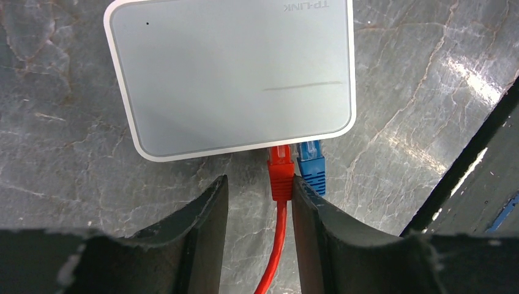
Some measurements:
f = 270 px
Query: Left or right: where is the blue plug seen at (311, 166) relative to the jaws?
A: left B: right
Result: B
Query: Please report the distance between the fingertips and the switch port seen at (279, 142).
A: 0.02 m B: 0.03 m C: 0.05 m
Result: B
